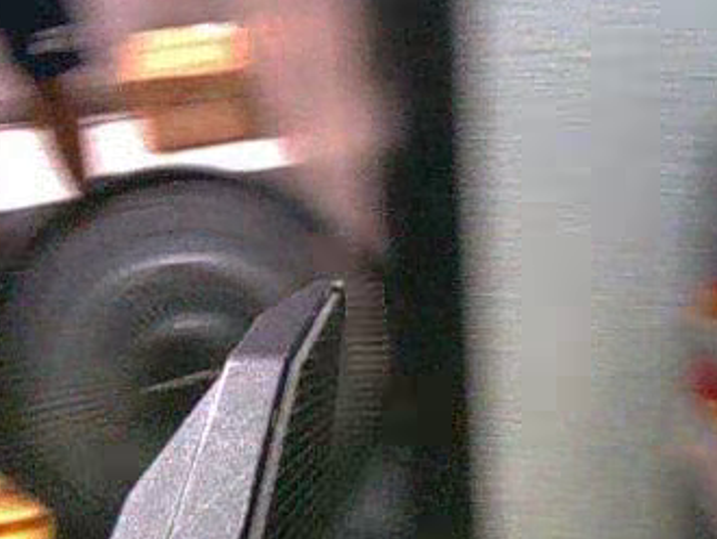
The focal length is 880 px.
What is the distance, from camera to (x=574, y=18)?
436 millimetres

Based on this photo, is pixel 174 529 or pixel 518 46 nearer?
pixel 174 529

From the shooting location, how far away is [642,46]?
45.4cm

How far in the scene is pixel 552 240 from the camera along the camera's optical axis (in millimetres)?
500

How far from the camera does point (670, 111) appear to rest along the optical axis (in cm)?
48.0

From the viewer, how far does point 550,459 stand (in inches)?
23.13

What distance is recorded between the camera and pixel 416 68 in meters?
0.446

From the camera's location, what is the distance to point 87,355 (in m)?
0.749

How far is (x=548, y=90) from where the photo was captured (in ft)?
1.485

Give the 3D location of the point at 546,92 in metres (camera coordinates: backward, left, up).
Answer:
(-0.453, -0.098, 0.092)

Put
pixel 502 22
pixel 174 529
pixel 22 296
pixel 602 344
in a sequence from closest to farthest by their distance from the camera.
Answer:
pixel 174 529 < pixel 502 22 < pixel 602 344 < pixel 22 296

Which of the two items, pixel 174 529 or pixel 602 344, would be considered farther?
pixel 602 344

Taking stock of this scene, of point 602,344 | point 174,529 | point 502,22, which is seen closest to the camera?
point 174,529

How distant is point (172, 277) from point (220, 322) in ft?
0.175

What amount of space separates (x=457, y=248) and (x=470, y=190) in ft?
0.125

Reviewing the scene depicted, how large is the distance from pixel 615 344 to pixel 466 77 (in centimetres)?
21.1

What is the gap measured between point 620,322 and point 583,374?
0.135 ft

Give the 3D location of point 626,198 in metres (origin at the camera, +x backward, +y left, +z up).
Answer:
(-0.501, -0.154, 0.040)

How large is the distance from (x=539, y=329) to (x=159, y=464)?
18.32 inches

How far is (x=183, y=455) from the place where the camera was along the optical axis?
3.23 inches

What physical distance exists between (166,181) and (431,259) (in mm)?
305

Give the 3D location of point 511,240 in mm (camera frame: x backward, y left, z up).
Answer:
(-492, -85, 16)

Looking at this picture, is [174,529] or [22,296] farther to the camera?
[22,296]
